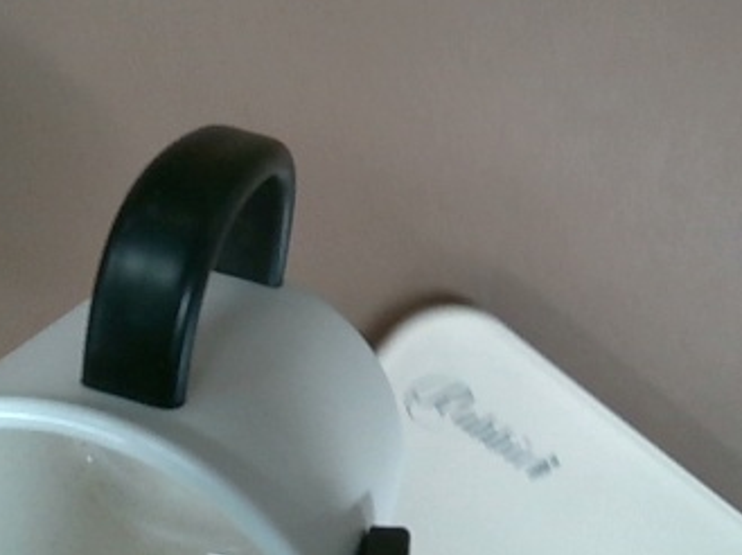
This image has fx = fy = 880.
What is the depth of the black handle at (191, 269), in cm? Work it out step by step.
Physical size ≈ 4.6 cm
Opposite edges: (155, 404), (229, 129)
Apparent size = √((229 - 155)² + (404 - 129)²) = 285 px
Distance = focal length · physical size / apparent size = 880 · 4.6 / 285 = 14.2 cm
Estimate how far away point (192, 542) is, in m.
0.216
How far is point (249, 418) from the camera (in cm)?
14.0
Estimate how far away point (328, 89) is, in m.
0.353
